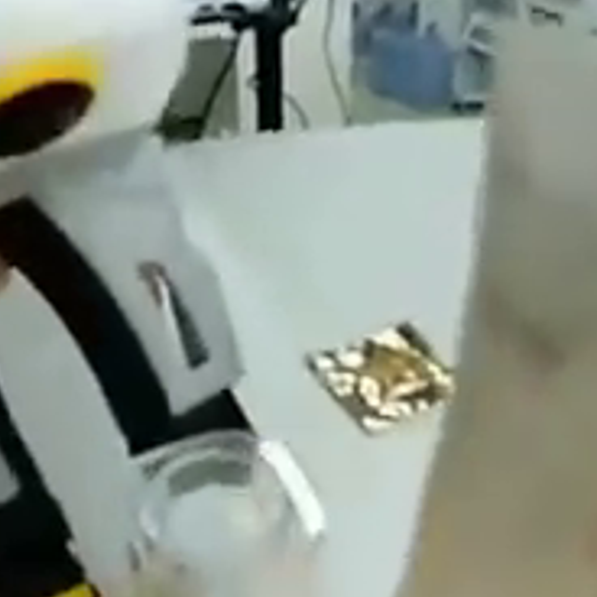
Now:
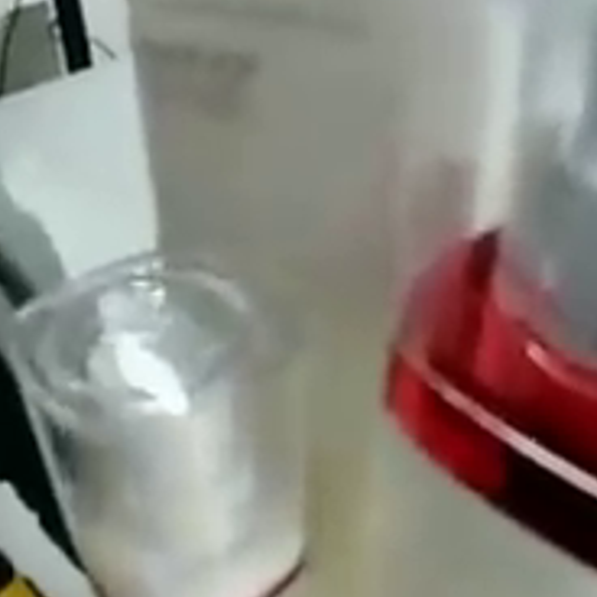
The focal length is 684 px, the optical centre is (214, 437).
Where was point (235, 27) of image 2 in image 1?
[570, 312]
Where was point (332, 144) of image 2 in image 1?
out of view
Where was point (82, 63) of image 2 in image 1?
[273, 123]
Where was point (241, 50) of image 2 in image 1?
[570, 329]
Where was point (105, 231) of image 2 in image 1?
[300, 314]
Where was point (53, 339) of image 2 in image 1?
moved
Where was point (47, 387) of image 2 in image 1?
moved
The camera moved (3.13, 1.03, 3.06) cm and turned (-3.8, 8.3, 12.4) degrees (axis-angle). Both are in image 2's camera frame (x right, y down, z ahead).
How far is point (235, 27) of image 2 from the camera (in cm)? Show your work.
Match in image 1: (570, 312)
Lens distortion: too large to triangulate
Depth ≈ 6.5 cm
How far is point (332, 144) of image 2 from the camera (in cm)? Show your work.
Match in image 1: out of view, so can't triangulate
Depth ≈ 6.4 cm
